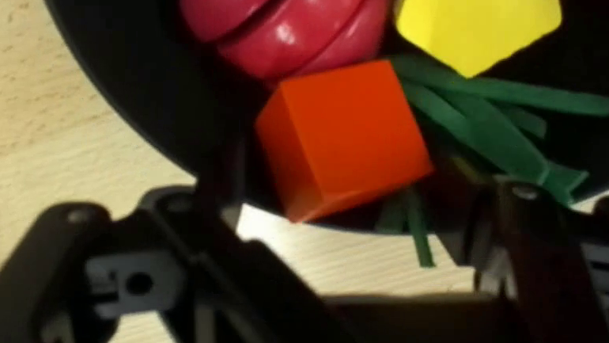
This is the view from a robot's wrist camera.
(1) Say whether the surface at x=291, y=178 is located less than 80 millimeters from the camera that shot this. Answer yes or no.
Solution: No
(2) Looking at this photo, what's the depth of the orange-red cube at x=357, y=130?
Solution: The orange-red cube at x=357, y=130 lies at roughly 147 millimeters from the camera.
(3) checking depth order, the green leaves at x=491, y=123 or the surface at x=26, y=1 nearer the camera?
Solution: Of the two, the green leaves at x=491, y=123 and the surface at x=26, y=1, the one nearest the camera is the green leaves at x=491, y=123.
